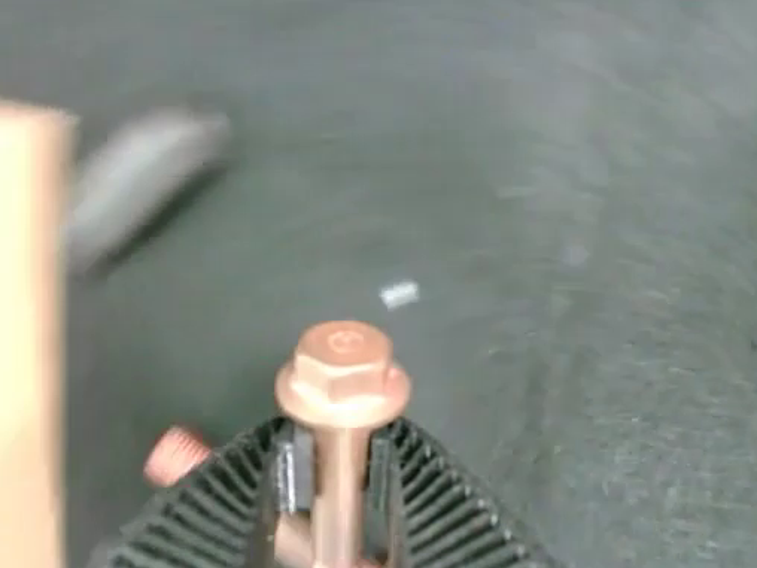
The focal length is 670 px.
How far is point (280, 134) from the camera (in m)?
0.146
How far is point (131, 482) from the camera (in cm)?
19.0
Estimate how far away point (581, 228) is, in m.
0.141
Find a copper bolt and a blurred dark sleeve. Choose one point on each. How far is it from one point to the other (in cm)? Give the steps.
Copper bolt: pixel (339, 480), depth ≈ 12.6 cm
Blurred dark sleeve: pixel (140, 173), depth ≈ 15.3 cm
Difference across the image ≈ 8.0 cm
Depth difference = 15.3 − 12.6 = 2.7 cm
Distance = √(difference across the image² + depth difference²) = √(8.0² + 2.7²) = 8.4 cm
